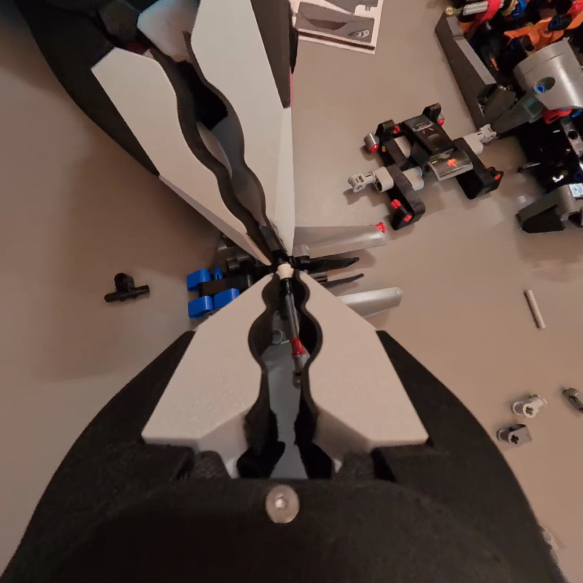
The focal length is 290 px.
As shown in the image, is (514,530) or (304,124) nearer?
(514,530)

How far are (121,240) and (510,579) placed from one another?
0.671 feet

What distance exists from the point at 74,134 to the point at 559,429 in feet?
1.138

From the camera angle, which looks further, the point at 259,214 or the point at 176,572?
the point at 259,214

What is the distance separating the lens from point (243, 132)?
0.393ft

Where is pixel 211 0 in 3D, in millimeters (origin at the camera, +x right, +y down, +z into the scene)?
(-27, -98, 101)

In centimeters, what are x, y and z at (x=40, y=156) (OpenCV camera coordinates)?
(-15.9, -8.5, 18.3)

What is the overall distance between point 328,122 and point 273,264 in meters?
0.119

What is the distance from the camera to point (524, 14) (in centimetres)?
20.5

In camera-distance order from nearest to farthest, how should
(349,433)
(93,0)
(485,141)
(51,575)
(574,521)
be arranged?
(51,575)
(349,433)
(93,0)
(574,521)
(485,141)

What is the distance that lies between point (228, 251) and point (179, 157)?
2.35 inches

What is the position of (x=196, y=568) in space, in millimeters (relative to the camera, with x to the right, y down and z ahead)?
(-14, 40, 40)

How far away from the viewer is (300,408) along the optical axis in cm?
7.6

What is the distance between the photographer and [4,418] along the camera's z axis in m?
0.149

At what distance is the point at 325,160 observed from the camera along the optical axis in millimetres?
198

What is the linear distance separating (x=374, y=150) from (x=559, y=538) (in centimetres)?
24.7

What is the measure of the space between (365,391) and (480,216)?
177mm

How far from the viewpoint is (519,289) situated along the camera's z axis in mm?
186

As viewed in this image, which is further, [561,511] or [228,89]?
[561,511]

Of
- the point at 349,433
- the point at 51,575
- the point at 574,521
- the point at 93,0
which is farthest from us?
the point at 574,521

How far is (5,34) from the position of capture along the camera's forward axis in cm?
20.0

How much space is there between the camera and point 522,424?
16.3 cm

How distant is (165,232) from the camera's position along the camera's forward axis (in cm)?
17.9
